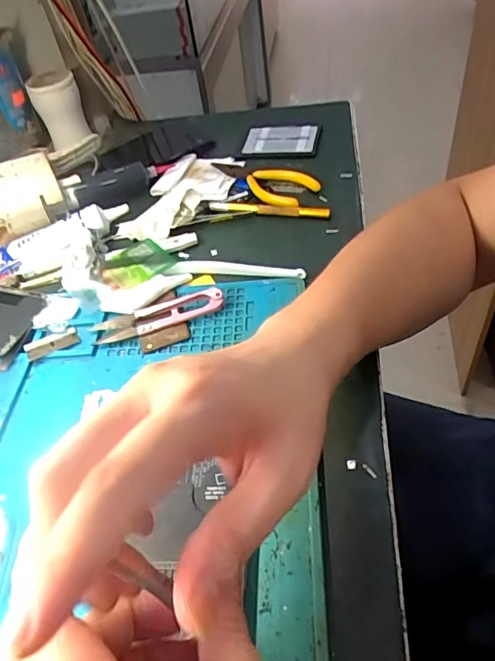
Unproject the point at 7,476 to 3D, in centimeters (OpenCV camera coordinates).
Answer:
(-14.9, 9.1, 30.4)

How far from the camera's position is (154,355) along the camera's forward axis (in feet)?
1.18

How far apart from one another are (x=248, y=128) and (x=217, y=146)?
0.04 meters

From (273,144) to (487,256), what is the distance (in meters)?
0.27

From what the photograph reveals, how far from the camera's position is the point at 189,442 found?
15.8 centimetres

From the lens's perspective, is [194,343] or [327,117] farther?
[327,117]

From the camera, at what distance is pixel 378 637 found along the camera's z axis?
228mm

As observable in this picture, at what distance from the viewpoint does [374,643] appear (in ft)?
0.74

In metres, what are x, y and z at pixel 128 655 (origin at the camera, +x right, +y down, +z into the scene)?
(-0.046, 0.125, 0.189)

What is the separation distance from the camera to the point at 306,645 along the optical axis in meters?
0.23

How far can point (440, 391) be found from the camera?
114.2 centimetres

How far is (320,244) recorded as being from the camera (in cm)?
43.1

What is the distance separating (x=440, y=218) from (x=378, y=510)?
206 millimetres

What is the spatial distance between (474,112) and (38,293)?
3.247 ft

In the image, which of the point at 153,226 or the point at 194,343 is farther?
the point at 153,226

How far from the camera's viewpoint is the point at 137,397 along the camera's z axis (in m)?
0.18

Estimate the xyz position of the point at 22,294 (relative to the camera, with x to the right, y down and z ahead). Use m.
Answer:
(-0.188, -0.030, 0.410)

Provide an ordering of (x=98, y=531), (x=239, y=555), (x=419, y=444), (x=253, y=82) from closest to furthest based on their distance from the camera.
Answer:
(x=98, y=531) < (x=239, y=555) < (x=419, y=444) < (x=253, y=82)

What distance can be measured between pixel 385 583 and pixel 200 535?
126 millimetres

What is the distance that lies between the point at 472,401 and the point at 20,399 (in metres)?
1.07

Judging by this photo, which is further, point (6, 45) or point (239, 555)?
point (6, 45)

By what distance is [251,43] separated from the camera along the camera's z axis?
1.56 m

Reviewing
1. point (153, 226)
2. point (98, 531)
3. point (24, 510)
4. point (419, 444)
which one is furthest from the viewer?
point (419, 444)
